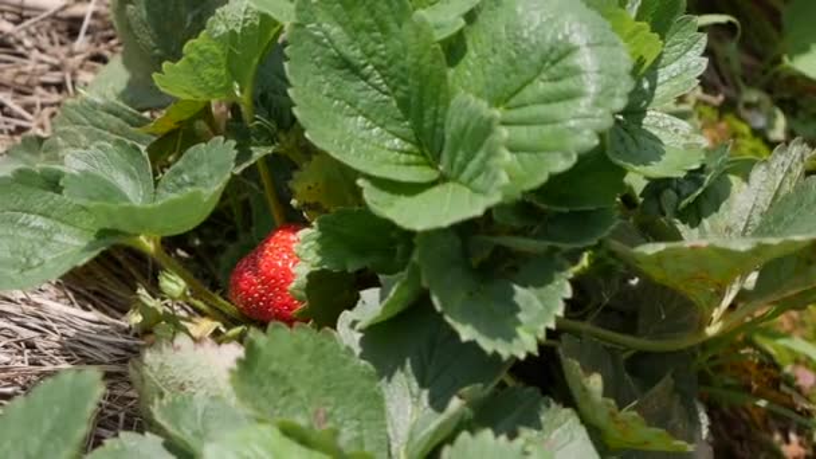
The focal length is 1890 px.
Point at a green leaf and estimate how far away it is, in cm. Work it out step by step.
Location: (137, 192)
Edges: (65, 188), (226, 184)
Span in the image = sqrt((226 - 65)**2 + (188 - 184)**2) = 161 px
True span ~ 5.2 cm
Depth = focal length * true span / span in the image = 1890 * 5.2 / 161 = 61.0 cm
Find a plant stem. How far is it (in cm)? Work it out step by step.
Location: (631, 338)
Edges: (556, 325), (710, 337)
Span in the image = sqrt((710 - 556)**2 + (337 - 325)**2) = 154 px
True span ~ 5.3 cm
Depth = focal length * true span / span in the image = 1890 * 5.3 / 154 = 65.0 cm
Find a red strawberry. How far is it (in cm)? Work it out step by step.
Location: (267, 278)
Edges: (257, 320), (285, 224)
Span in the image = sqrt((285 - 257)**2 + (320 - 224)**2) = 100 px
True span ~ 3.4 cm
Depth = focal length * true span / span in the image = 1890 * 3.4 / 100 = 64.3 cm
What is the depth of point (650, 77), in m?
0.64
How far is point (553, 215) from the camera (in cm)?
60.9
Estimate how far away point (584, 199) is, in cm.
60.4
